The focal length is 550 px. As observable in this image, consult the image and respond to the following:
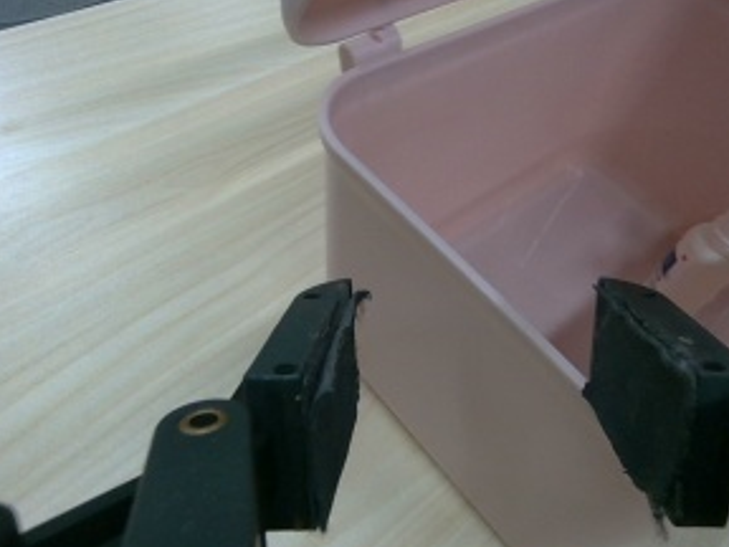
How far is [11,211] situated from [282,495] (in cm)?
27.1

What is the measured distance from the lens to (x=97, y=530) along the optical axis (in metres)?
0.067

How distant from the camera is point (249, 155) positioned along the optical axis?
12.70 inches

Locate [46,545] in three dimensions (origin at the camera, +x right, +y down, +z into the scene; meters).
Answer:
(-0.034, 0.029, 0.063)

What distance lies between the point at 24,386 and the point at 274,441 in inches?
8.18

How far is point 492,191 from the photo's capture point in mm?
303

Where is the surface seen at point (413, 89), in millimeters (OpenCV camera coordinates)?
(18, -65, 194)

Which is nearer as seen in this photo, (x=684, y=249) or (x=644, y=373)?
(x=644, y=373)

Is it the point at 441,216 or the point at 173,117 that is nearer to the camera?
the point at 441,216

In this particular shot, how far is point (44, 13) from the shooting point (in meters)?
1.440

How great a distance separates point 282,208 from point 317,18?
5.79 inches

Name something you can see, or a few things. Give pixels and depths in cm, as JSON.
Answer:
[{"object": "small white dropper bottle", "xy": [712, 244], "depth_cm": 23.9}, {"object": "box wall", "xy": [454, 345], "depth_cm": 15.8}]

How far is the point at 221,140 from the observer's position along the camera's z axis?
32.7 cm

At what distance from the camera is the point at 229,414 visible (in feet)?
0.233

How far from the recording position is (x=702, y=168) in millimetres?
278

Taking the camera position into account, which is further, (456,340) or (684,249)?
(684,249)

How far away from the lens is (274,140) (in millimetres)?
331

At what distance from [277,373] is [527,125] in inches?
9.23
